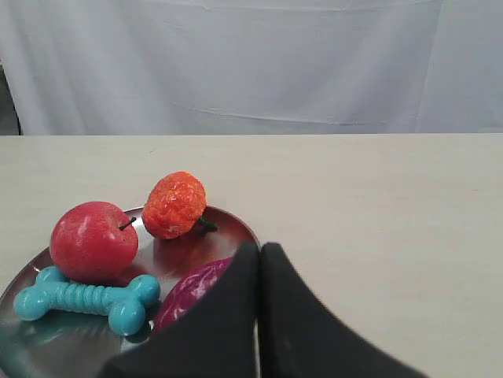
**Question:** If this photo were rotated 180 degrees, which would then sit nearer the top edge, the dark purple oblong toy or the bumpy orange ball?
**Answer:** the dark purple oblong toy

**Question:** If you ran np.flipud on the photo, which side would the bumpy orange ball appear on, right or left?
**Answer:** left

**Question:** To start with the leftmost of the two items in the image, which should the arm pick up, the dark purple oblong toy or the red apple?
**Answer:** the red apple

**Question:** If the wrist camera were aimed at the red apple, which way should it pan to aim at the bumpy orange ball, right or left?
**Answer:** right

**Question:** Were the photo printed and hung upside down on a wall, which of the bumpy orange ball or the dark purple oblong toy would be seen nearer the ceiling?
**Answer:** the dark purple oblong toy

